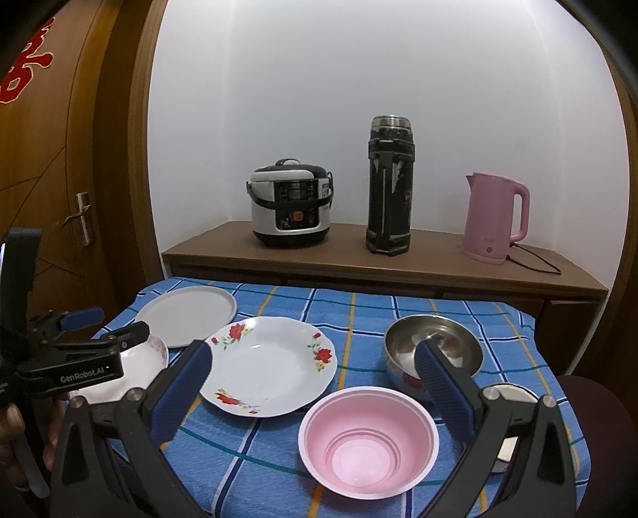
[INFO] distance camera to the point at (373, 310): 16.8 inches
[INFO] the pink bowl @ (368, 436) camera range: 7.9 inches
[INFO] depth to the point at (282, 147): 31.7 inches
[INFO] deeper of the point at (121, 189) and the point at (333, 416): the point at (121, 189)
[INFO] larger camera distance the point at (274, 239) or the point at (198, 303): the point at (274, 239)
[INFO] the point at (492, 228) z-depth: 19.4 inches
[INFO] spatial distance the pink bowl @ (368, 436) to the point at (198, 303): 15.3 inches
